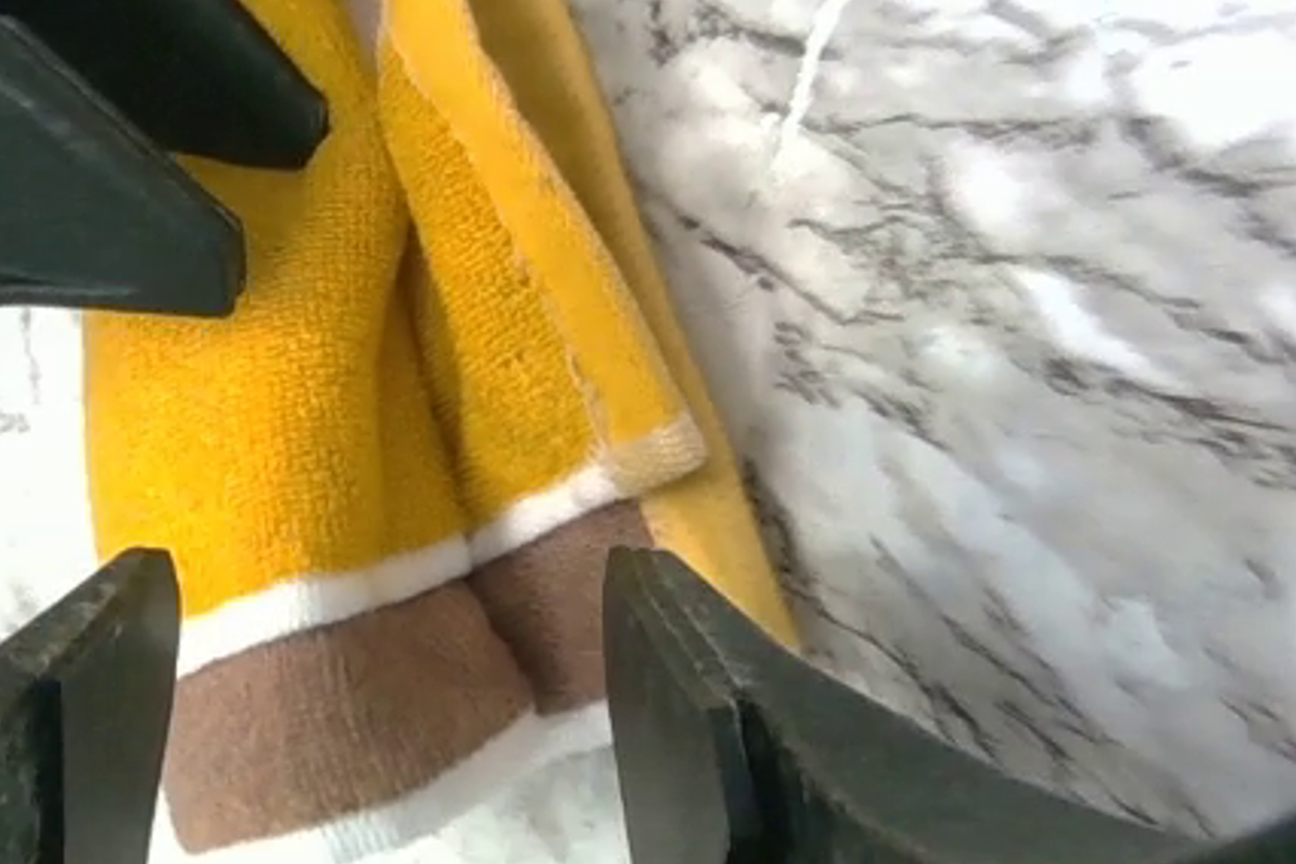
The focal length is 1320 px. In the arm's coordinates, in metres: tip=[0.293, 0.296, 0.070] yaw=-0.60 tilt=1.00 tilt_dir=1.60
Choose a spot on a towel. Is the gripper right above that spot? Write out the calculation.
Towel: at (393, 445)
Going straight down, the gripper lands at: (570, 524)
Error right in the image ≈ -0.026 m
Error up in the image ≈ 0.009 m
Image right, in the arm's axes = (cos(yaw), sin(yaw)) = (cos(-0.60), sin(-0.60)) = (0.825, -0.565)
Image up, in the arm's axes = (-sin(yaw), cos(yaw)) = (0.565, 0.825)
Move = error right * image right + error up * image up = -0.026 * (0.825, -0.565) + 0.009 * (0.565, 0.825) = (-0.016, 0.022) m
Goal = tip + move = (0.293, 0.296) + (-0.016, 0.022) = (0.277, 0.318) m
Length of the move = sqrt((-0.016)^2 + 0.022^2) = 0.027 m
Lined up (within 0.02 m)? 0.027 >= 0.02, so no
